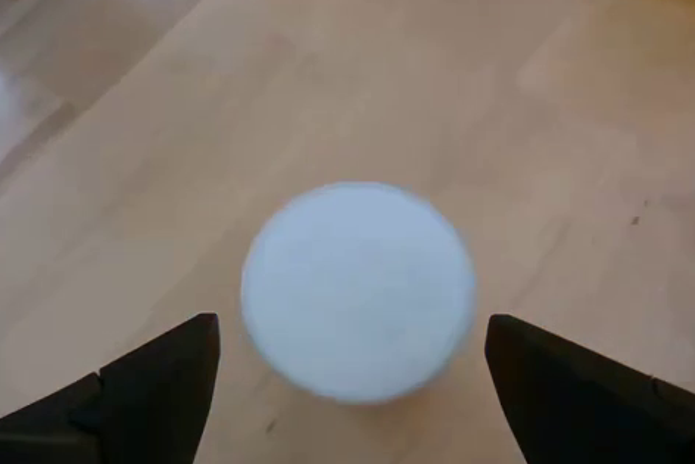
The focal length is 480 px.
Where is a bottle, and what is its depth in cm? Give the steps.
Location: (358, 289)
Opposite edges: (267, 223), (448, 359)
Apparent span = √((448 - 267)² + (359 - 223)²) = 226 px
True span ≈ 4.4 cm
Depth = focal length · true span / apparent span = 480 · 4.4 / 226 = 9.3 cm
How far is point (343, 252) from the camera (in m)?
0.095
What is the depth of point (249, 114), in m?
0.194
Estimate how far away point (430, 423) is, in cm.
14.1
